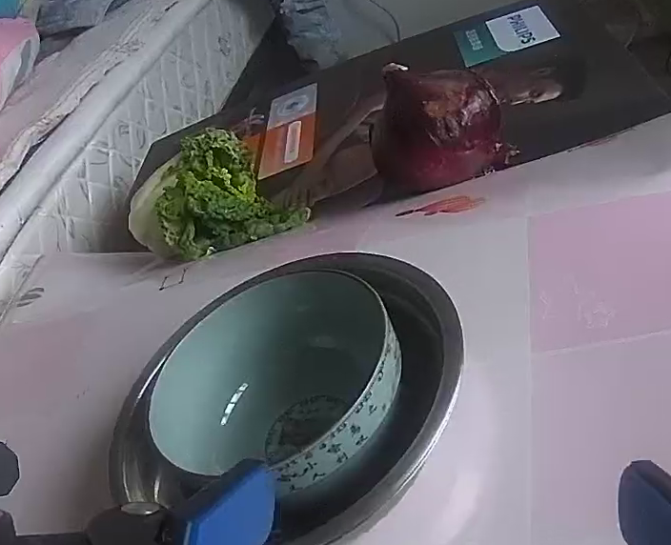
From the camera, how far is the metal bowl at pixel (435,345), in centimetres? 28.3 cm
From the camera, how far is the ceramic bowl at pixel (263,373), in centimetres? 34.0 cm
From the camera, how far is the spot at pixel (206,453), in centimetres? 31.0 cm
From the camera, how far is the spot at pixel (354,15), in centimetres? 175.7 cm
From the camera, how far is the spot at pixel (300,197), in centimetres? 62.0 cm
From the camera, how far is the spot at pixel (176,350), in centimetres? 32.9 cm
